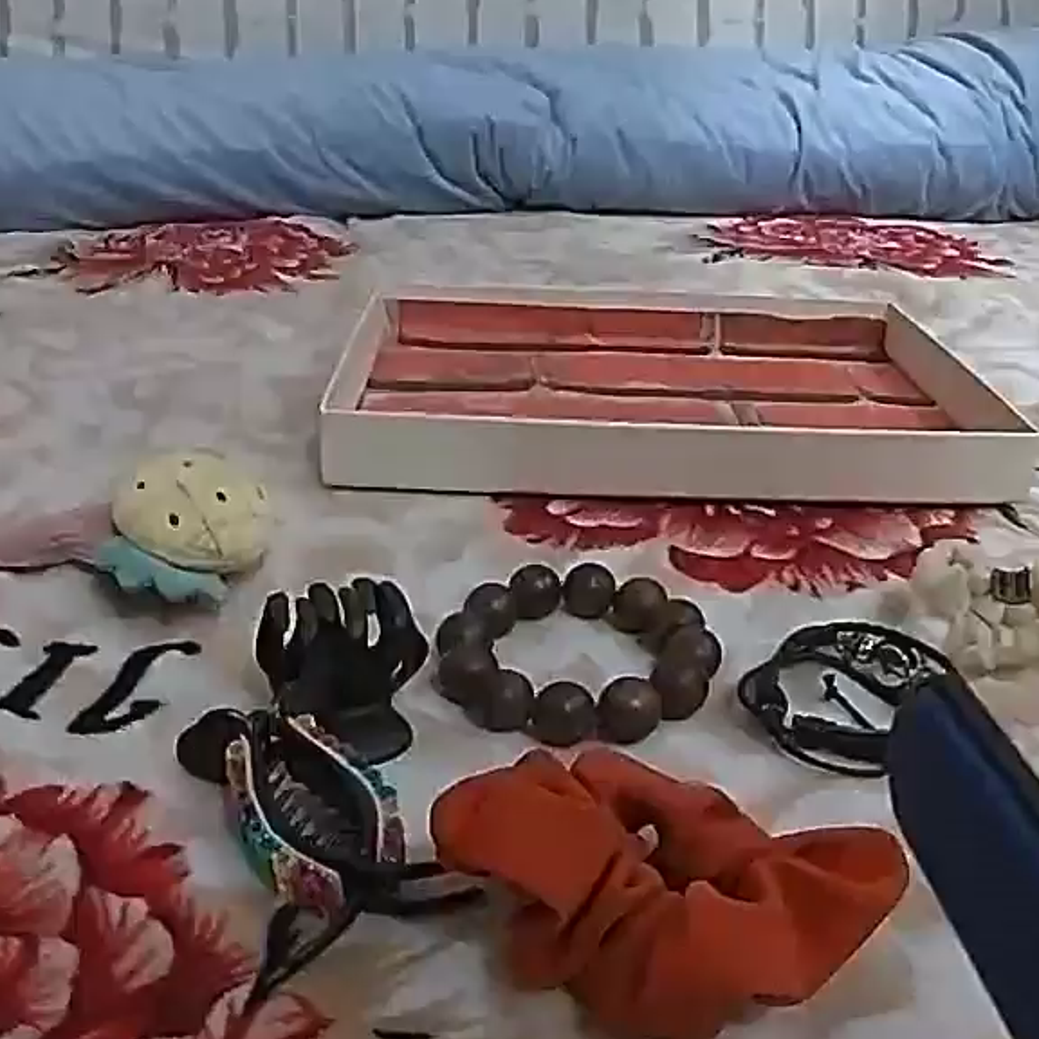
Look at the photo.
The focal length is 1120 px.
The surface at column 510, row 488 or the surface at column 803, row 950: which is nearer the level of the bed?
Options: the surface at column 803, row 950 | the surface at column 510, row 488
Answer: the surface at column 510, row 488
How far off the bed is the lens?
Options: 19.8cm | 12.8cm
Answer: 19.8cm
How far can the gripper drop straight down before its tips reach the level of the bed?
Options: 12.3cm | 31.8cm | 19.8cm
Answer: 12.3cm
